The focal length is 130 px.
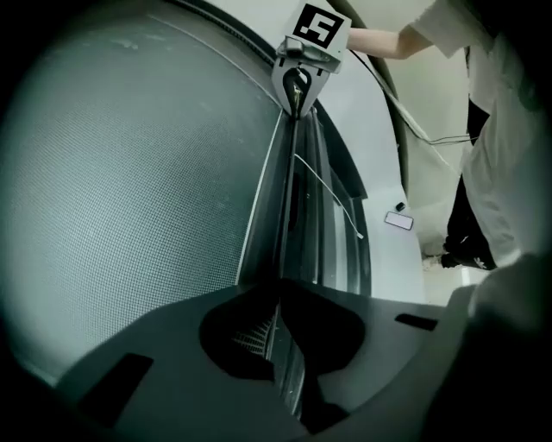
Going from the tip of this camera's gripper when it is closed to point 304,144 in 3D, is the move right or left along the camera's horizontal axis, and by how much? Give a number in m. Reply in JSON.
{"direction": "right", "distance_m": 0.051}

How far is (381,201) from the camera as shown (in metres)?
0.736

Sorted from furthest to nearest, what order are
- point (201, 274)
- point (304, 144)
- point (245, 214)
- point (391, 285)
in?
point (391, 285) > point (304, 144) > point (245, 214) > point (201, 274)

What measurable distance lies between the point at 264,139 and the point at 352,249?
2.489 feet

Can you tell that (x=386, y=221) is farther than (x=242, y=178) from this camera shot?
Yes

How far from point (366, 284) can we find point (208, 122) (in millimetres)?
924

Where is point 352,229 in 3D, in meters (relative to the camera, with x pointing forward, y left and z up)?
(0.768, -0.482, -0.061)

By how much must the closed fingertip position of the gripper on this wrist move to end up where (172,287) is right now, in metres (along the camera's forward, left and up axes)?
(-0.005, 0.117, -0.017)

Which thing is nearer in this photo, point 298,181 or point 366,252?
point 298,181

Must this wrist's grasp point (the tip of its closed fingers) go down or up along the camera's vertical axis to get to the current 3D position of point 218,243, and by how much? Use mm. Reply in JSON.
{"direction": "up", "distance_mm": 24}

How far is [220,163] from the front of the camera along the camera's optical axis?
6.90 inches

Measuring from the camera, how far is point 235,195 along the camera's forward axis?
18.5cm

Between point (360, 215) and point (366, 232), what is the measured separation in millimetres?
127

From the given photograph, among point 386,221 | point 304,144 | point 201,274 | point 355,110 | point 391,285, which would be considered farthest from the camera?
point 386,221

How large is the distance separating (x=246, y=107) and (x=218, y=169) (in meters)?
0.198

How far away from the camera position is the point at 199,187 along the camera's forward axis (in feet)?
0.487

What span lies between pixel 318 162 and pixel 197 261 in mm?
262

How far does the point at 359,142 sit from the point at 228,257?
716 millimetres

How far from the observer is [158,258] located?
102 millimetres

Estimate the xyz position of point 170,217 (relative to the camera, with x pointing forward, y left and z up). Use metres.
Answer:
(0.119, 0.116, 0.003)

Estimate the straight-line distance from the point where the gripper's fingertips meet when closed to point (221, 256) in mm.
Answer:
89

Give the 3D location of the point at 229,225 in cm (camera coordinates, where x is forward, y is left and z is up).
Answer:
(16.9, 6.3, -0.8)

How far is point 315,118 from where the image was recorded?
1.093ft

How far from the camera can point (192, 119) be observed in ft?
0.486

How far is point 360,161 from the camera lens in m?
0.610

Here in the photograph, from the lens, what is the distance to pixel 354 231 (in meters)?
0.761

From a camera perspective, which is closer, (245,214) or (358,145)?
(245,214)
